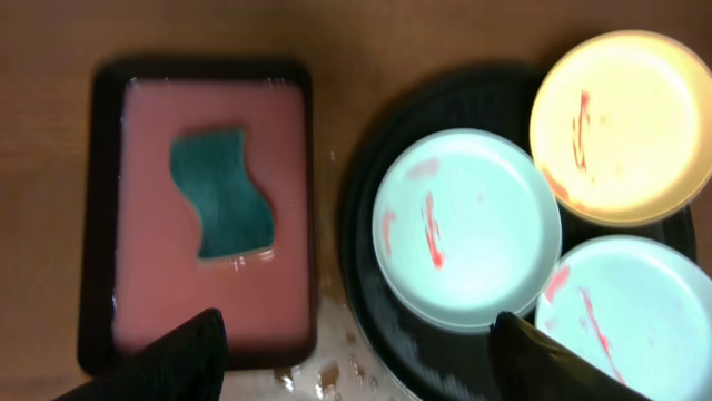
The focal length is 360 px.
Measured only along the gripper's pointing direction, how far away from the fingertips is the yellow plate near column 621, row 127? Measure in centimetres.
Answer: 29.2 cm
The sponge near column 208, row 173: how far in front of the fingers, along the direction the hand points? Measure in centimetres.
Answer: 22.0 cm
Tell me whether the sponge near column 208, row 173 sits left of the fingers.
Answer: Yes
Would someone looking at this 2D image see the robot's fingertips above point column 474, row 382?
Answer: Yes
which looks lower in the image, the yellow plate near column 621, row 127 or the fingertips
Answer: The fingertips
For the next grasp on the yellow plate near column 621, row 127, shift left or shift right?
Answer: Right
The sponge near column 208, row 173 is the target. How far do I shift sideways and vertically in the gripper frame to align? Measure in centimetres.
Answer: 13.0 cm to the left; 4.3 cm down
